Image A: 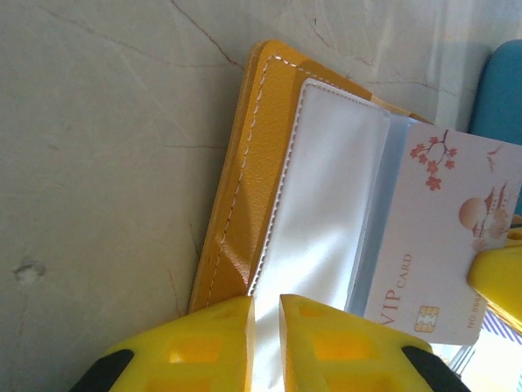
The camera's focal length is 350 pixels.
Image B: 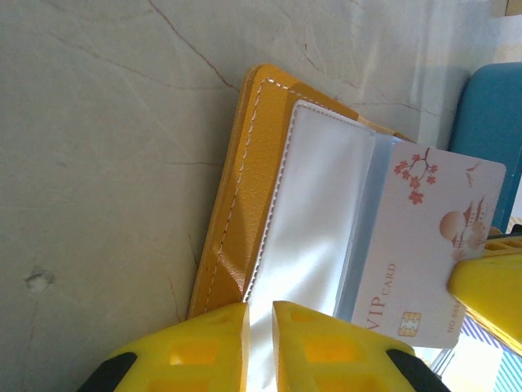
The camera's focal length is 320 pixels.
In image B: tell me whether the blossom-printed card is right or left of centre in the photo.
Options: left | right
right
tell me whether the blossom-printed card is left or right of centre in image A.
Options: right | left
right
